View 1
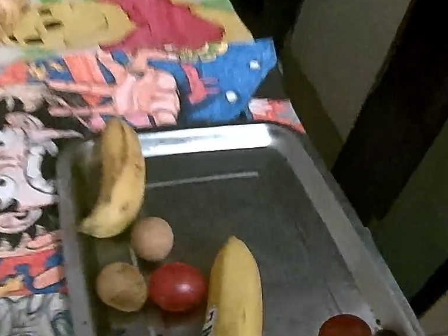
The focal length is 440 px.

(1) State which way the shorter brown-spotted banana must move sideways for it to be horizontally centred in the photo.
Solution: right
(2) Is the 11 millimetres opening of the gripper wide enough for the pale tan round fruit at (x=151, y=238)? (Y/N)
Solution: N
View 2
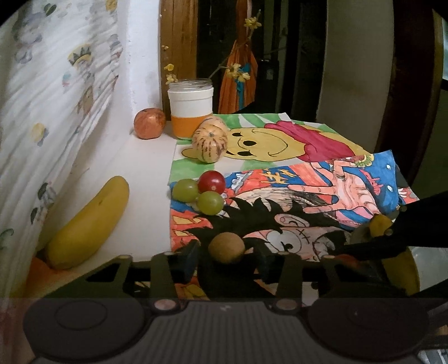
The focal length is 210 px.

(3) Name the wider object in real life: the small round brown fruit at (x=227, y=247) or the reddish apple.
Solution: the reddish apple
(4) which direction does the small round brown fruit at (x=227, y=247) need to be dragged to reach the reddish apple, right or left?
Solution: left
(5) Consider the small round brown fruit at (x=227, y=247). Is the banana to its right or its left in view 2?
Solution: left
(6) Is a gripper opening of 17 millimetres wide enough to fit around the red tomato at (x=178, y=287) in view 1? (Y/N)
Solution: N
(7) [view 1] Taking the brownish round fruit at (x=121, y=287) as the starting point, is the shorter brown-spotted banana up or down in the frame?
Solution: up
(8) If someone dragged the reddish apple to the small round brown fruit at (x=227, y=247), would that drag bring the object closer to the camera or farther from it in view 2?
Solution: closer
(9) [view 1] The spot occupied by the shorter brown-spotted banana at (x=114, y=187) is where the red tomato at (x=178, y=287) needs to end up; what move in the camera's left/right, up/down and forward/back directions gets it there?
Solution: left by 46 millimetres / up by 59 millimetres / forward by 28 millimetres
